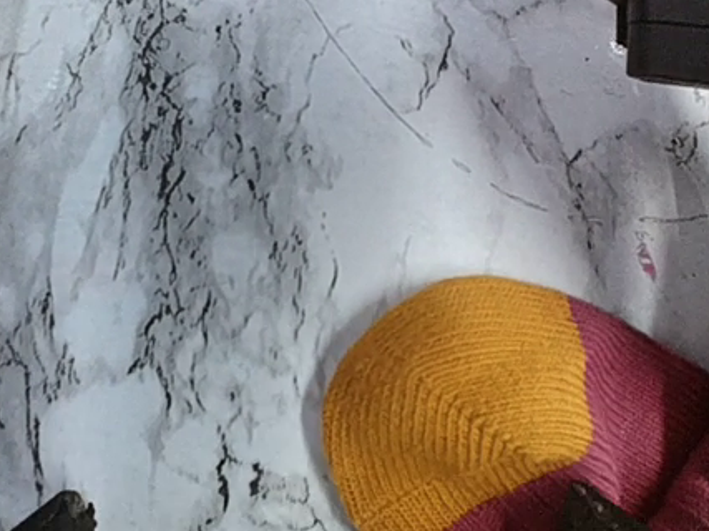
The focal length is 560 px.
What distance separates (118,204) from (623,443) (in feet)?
0.386

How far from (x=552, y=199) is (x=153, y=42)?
102 millimetres

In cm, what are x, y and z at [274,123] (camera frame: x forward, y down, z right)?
(12.1, -3.1, -1.8)

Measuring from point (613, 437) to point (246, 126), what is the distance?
10.2 cm

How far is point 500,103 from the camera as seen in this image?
127 mm

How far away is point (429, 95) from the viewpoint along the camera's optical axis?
0.125 metres

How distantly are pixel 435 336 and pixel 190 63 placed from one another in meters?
0.083

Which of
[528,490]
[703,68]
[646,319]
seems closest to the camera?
[703,68]

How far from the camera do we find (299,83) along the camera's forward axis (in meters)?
0.123

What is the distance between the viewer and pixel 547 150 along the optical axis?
0.411 feet

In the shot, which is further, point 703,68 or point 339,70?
point 339,70

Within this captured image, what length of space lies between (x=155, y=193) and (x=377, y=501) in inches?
3.09

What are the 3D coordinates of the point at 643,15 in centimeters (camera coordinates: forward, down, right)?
(7.5, -3.9, 4.6)

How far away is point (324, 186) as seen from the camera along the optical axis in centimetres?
11.9

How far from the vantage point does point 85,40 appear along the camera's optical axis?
0.396 ft

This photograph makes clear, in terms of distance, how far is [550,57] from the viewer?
0.131 meters

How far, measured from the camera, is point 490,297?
0.108m

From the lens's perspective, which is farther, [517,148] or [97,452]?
[517,148]

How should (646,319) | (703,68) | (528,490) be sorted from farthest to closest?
(646,319) → (528,490) → (703,68)

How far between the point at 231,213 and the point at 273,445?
0.160 ft

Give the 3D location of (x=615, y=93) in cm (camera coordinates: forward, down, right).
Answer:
(13.1, -4.4, 6.8)

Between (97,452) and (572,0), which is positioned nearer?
(97,452)

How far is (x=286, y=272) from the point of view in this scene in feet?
0.375
